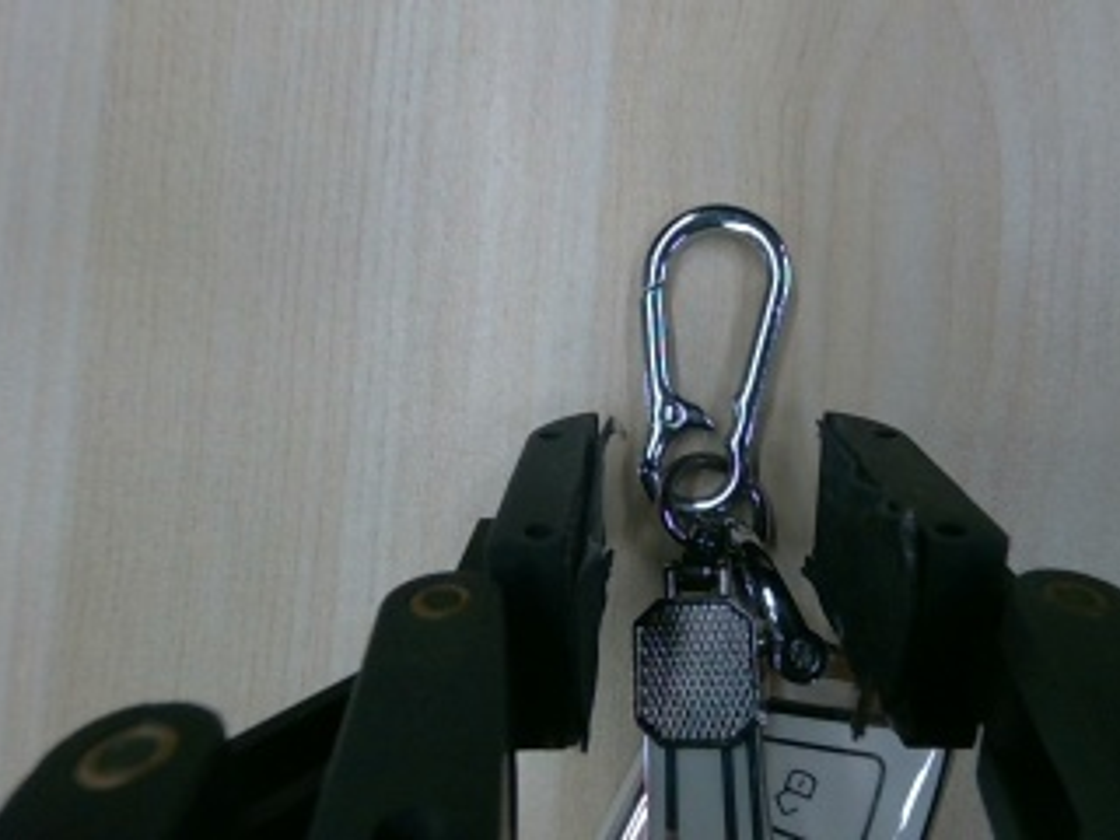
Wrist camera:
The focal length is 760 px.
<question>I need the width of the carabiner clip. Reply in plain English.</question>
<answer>The width across the carabiner clip works out to 0.7 inches.</answer>
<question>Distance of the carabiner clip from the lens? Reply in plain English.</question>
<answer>The estimated depth of the carabiner clip from the camera is 3.9 inches.</answer>
